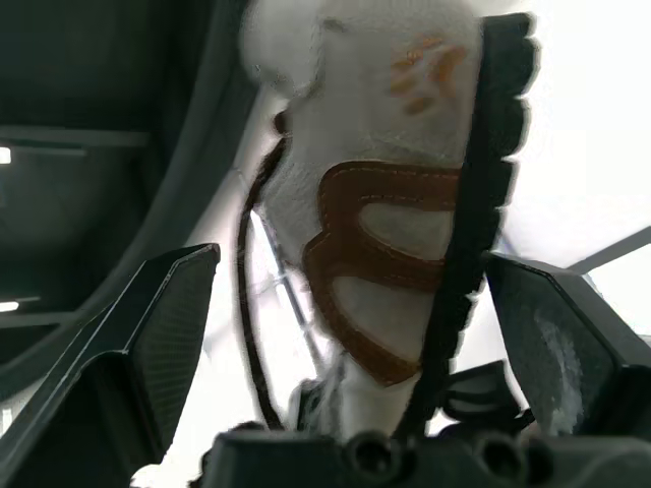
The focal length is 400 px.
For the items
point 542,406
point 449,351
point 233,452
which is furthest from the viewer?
point 449,351

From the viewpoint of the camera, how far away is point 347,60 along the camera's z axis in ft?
0.285

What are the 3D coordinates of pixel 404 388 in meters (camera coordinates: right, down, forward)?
(0.021, 0.038, 0.105)

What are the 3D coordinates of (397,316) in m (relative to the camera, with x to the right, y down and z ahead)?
(0.018, 0.018, 0.100)

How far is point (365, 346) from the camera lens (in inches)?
4.00

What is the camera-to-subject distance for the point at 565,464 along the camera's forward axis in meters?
0.047

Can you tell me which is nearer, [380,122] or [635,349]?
[635,349]

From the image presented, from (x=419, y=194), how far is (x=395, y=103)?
0.83 inches

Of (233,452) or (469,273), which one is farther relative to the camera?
(469,273)

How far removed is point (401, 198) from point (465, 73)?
0.030 metres

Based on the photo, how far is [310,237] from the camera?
0.331ft

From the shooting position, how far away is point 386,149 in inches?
3.54

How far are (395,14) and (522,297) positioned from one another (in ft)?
0.217

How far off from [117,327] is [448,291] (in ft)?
0.238

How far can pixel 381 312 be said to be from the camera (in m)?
0.100

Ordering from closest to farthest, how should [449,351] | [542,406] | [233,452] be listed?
[233,452]
[542,406]
[449,351]

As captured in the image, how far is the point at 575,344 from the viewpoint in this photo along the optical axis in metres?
0.068

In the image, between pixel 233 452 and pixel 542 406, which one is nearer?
pixel 233 452

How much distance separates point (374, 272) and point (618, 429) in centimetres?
5.4

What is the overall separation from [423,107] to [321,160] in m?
0.026

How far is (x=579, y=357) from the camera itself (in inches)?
2.64

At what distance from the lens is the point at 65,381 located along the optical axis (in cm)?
5.8

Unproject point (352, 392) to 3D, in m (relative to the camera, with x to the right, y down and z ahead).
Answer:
(0.008, 0.040, 0.108)
